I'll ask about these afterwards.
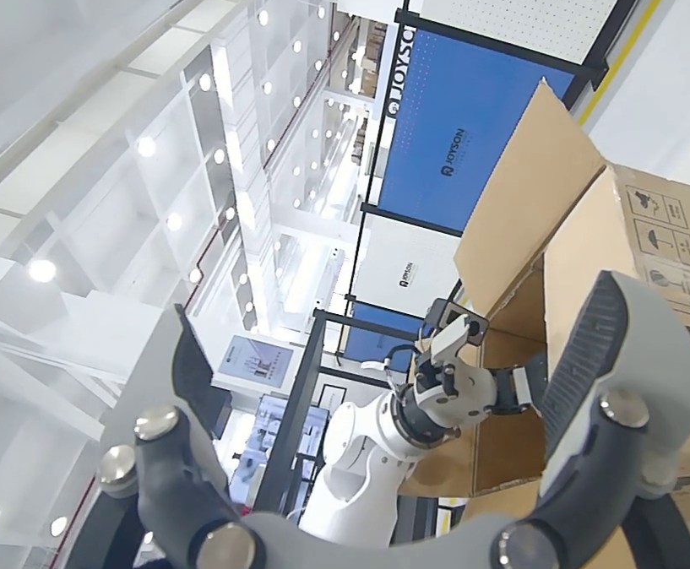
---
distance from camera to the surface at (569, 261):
328 millimeters.
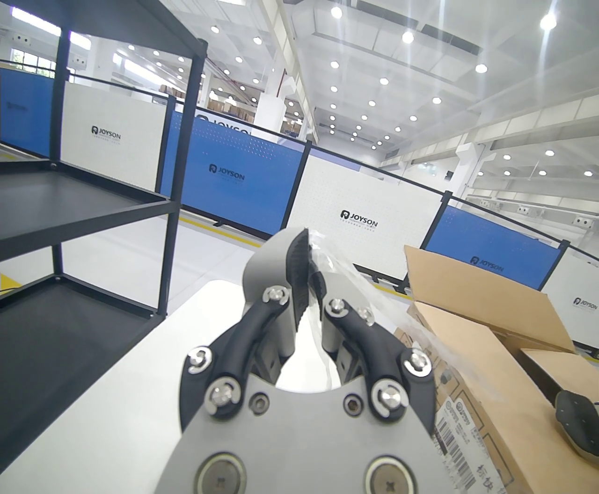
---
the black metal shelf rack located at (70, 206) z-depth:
347 millimeters.
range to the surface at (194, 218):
2552 millimeters.
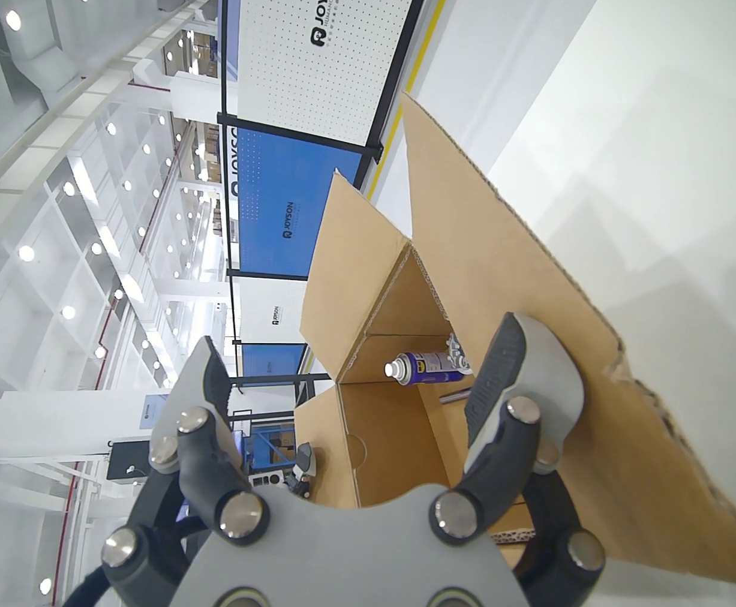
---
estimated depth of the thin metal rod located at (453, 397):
423 millimeters.
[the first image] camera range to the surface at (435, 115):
2502 millimeters.
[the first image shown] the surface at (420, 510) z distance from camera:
866 millimeters.
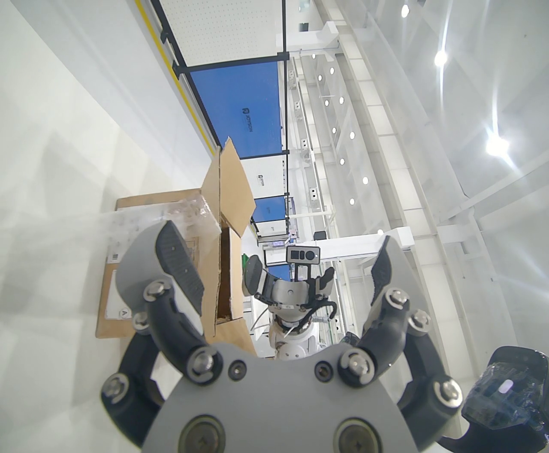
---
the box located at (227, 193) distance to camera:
455 millimeters.
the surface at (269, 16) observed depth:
1714 millimeters.
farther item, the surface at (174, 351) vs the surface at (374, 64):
The surface at (374, 64).
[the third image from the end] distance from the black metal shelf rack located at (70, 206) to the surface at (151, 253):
1522 millimeters.
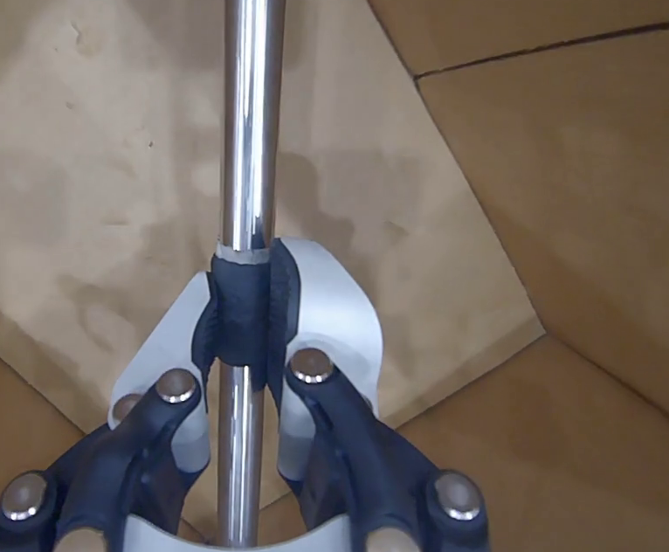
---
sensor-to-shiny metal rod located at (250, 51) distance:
97 millimeters.
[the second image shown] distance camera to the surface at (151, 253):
1650 millimeters.
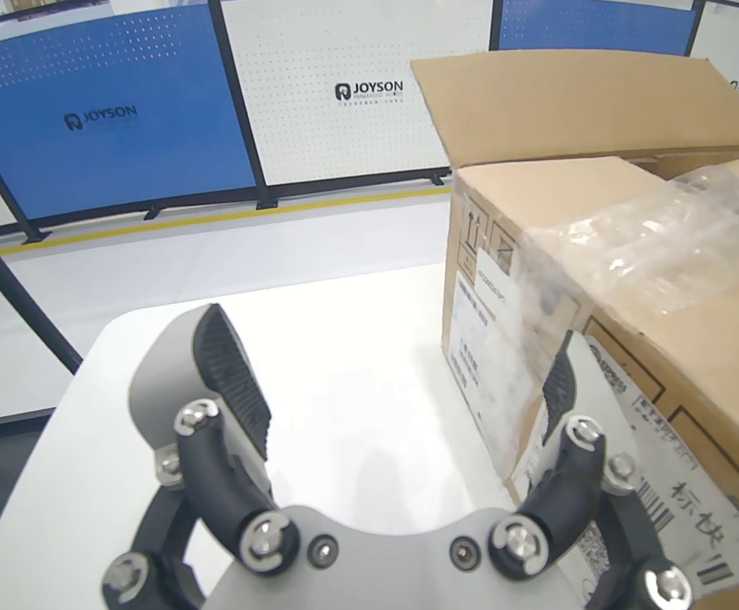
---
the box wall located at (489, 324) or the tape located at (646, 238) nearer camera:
The tape.
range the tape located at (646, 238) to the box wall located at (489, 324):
86 millimeters.
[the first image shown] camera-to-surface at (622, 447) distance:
62 millimeters.
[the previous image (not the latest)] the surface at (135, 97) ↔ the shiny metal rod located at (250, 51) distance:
76 millimeters.
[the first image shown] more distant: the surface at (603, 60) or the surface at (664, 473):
The surface at (603, 60).
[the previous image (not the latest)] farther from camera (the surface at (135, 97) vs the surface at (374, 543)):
The surface at (135, 97).
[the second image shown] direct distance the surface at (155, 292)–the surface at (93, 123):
2357 millimeters.
